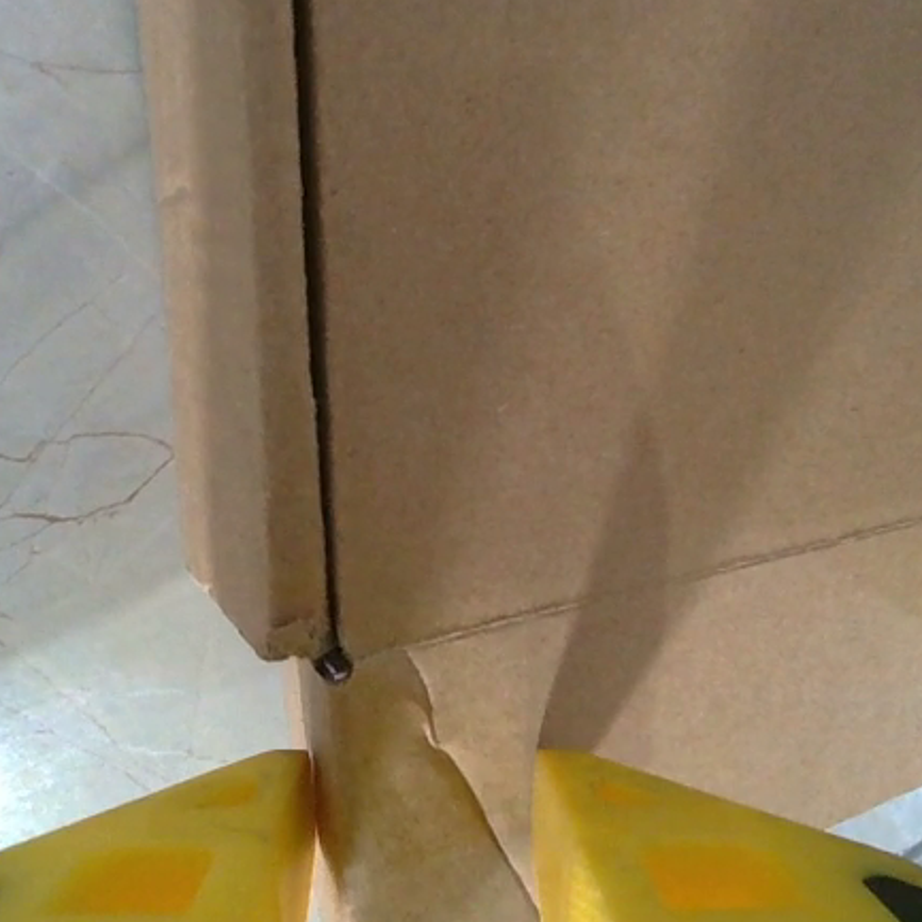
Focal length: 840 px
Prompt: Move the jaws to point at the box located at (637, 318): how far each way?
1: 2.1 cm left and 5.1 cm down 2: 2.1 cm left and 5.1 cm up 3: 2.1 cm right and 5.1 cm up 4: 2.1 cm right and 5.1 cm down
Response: 3: 2.1 cm right and 5.1 cm up

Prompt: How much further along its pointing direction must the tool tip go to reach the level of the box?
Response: 1.2 cm

